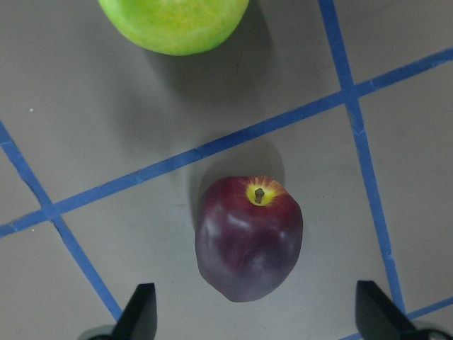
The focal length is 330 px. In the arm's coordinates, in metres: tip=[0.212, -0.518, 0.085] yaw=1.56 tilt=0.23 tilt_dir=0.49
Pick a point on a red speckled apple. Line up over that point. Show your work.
Red speckled apple: pixel (249, 223)
Spot straight below the gripper: (239, 238)
Error right in the image ≈ 0.007 m
Error up in the image ≈ 0.009 m
Image right, in the arm's axes = (cos(yaw), sin(yaw)) = (cos(1.56), sin(1.56)) = (0.011, 1.000)
Image up, in the arm's axes = (-sin(yaw), cos(yaw)) = (-1.000, 0.011)
Move = error right × image right + error up × image up = 0.007 × (0.011, 1.000) + 0.009 × (-1.000, 0.011) = (-0.009, 0.007) m
Target = tip + move = (0.212, -0.518) + (-0.009, 0.007) = (0.203, -0.511) m
Length of the move = √((-0.009)² + 0.007²) = 0.011 m
Lined up to begin with (within 0.02 m)? 0.011 < 0.02, so yes
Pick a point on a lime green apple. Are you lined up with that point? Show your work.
Lime green apple: pixel (173, 27)
Spot straight below the gripper: (239, 238)
Error right in the image ≈ -0.032 m
Error up in the image ≈ 0.123 m
Image right, in the arm's axes = (cos(yaw), sin(yaw)) = (cos(1.56), sin(1.56)) = (0.011, 1.000)
Image up, in the arm's axes = (-sin(yaw), cos(yaw)) = (-1.000, 0.011)
Move = error right × image right + error up × image up = -0.032 × (0.011, 1.000) + 0.123 × (-1.000, 0.011) = (-0.123, -0.031) m
Target = tip + move = (0.212, -0.518) + (-0.123, -0.031) = (0.089, -0.549) m
Length of the move = √((-0.123)² + (-0.031)²) = 0.127 m
Lined up (within 0.02 m)? 0.127 ≥ 0.02, so no
